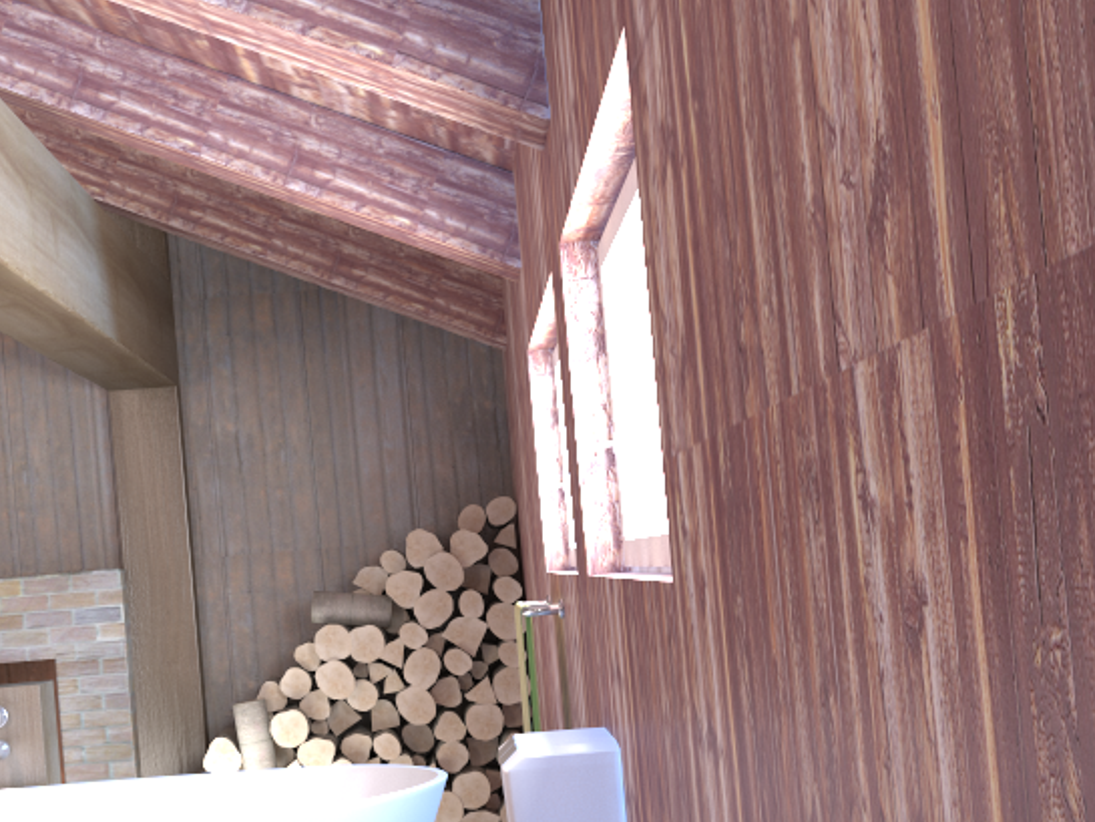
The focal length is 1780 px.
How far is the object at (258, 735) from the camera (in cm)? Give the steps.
Endpoints: (250, 700), (262, 770)
Actual size ~ 25.5 cm
Apparent size = sqrt((262 - 250)**2 + (770 - 700)**2) = 71 px
Depth = focal length * actual size / apparent size = 1780 * 25.5 / 71 = 639.3 cm
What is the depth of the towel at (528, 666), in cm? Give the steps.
Endpoints: (530, 601), (526, 730)
Actual size ~ 30.8 cm
Apparent size = sqrt((530 - 526)**2 + (730 - 601)**2) = 129 px
Depth = focal length * actual size / apparent size = 1780 * 30.8 / 129 = 425.0 cm
